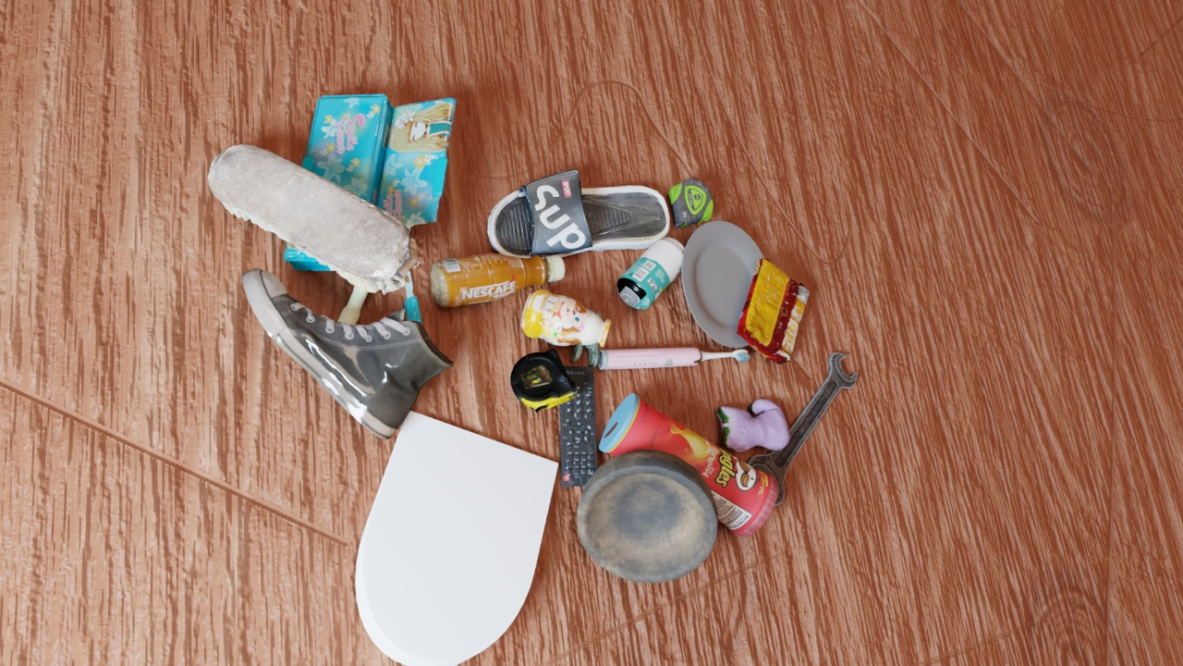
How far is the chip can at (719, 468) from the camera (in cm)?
105.4
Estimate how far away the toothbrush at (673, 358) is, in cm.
112.6
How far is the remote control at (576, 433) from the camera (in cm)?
105.2
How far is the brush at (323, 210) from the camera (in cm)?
94.2
